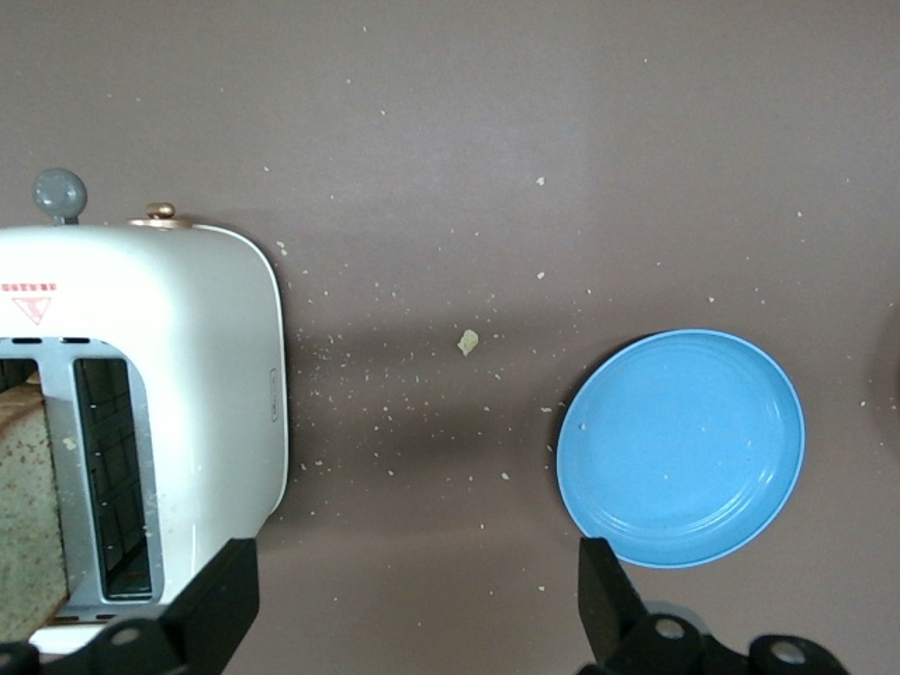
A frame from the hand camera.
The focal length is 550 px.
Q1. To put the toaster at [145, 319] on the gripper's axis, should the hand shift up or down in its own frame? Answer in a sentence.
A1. For pointing at the toaster at [145, 319], the required vertical shift in the gripper frame is up.

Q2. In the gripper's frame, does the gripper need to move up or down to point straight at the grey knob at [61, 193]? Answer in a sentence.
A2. For pointing at the grey knob at [61, 193], the required vertical shift in the tool frame is up.

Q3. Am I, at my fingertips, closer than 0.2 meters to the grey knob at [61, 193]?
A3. no

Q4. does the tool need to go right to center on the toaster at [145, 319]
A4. no

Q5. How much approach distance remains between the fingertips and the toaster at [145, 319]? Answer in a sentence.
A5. The forward distance from the fingertips along the gripper's pointing direction to the toaster at [145, 319] is 9.2 centimeters.

